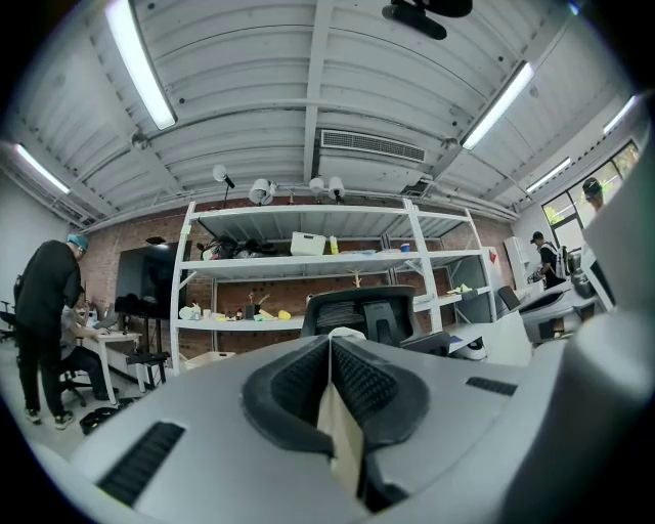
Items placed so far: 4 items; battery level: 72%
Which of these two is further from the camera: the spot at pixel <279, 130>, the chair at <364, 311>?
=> the spot at pixel <279, 130>
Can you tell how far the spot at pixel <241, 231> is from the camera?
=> approximately 1.38 m
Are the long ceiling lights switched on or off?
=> The long ceiling lights are switched on.
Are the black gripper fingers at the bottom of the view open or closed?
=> The gripper looks closed, with its fingers brought together.
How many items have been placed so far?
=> So far, 4 items have been placed.
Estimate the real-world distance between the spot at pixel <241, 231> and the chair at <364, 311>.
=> approximately 1.48 m
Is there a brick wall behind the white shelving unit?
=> Yes, there is a brick wall behind the shelves.
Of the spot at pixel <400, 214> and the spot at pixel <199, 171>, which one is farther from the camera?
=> the spot at pixel <199, 171>
